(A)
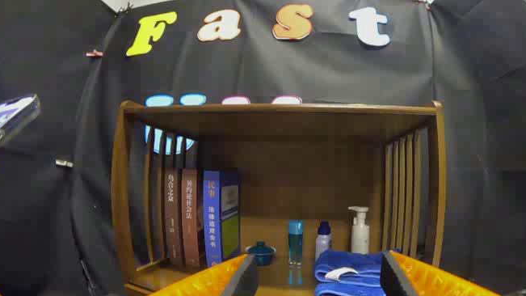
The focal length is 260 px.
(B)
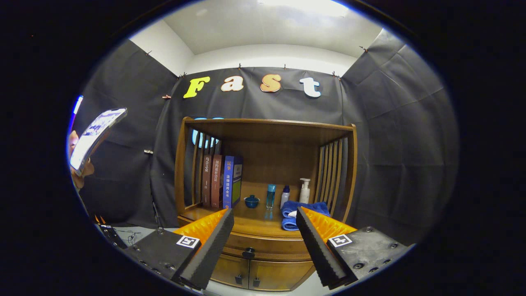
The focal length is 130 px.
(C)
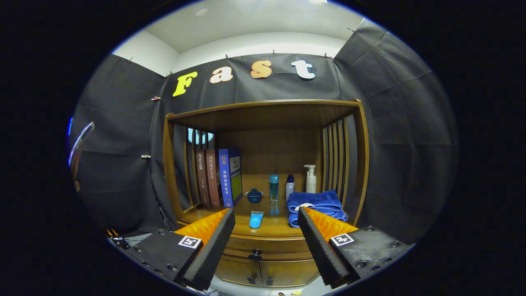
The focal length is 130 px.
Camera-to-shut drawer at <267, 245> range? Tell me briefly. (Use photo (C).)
Roughly 26.9 centimetres.

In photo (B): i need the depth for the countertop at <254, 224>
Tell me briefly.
That's 41.0 centimetres.

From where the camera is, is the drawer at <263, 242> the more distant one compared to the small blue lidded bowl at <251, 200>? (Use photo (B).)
no

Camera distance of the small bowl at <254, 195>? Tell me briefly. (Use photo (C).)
The depth is 52.0 centimetres.

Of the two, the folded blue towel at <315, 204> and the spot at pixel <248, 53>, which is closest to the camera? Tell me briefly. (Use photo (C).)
Pretty sure it's the folded blue towel at <315, 204>.

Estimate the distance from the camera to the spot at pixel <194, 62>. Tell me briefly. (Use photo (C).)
Depth: 109.5 centimetres.

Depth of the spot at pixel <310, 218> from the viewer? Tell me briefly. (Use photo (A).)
The depth is 67.8 centimetres.

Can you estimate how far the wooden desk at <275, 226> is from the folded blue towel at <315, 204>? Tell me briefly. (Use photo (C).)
Looks like 13.9 centimetres.

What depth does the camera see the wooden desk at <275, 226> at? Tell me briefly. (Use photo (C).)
Depth: 34.0 centimetres.

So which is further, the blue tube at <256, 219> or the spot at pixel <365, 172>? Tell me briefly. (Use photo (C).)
I'd go with the blue tube at <256, 219>.

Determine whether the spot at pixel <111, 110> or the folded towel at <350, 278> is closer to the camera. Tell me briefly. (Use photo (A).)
The folded towel at <350, 278> is the nearer one.

